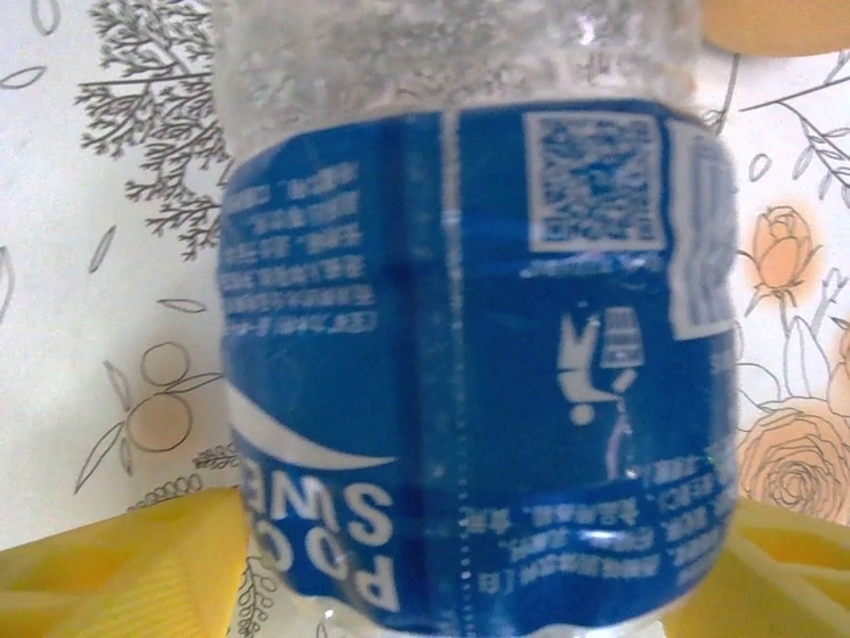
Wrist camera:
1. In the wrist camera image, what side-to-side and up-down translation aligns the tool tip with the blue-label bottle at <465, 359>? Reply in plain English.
Needs 0.2 cm to the right and 4.7 cm up to point at the blue-label bottle at <465, 359>.
